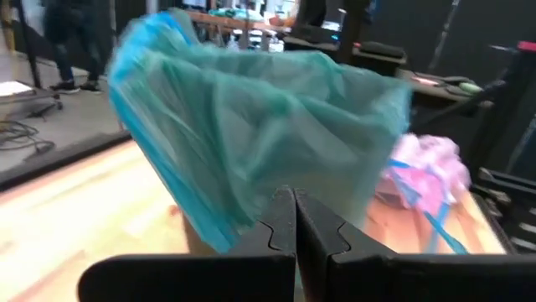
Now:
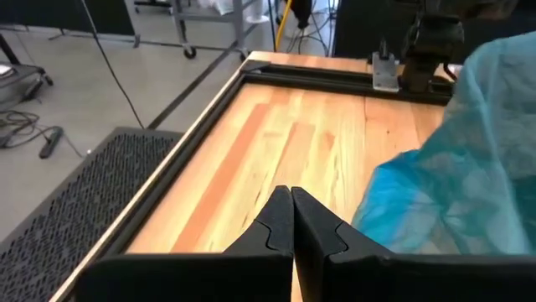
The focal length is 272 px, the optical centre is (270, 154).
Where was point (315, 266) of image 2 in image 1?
on the gripper
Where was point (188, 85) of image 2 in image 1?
hidden
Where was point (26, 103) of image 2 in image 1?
[32, 119]
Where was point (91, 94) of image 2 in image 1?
[93, 123]
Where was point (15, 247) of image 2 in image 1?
out of view
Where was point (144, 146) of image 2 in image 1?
hidden
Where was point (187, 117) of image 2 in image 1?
hidden
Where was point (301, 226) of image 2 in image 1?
on the gripper
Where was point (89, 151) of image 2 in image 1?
hidden
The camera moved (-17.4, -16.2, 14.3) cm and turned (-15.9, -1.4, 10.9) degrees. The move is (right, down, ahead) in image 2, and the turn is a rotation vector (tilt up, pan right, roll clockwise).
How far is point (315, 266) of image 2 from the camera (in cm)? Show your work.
Match in image 1: it moves with the camera, so can't triangulate
Depth ~ 7.1 cm
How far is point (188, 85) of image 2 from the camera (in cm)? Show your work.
Match in image 1: hidden, so can't triangulate
Depth ~ 239.5 cm
